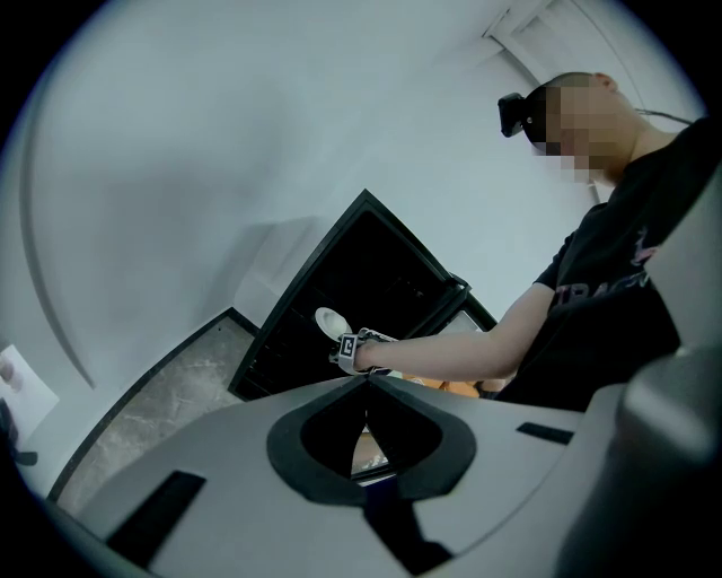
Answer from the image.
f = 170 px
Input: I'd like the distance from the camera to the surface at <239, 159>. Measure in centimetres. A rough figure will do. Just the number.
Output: 33
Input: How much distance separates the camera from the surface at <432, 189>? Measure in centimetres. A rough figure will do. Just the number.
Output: 79
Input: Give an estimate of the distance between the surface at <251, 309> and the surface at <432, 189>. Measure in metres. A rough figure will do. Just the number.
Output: 1.24
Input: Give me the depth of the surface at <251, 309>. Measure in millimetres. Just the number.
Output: 913
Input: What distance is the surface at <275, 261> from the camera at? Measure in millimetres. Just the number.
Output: 843
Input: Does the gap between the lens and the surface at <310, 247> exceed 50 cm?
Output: Yes
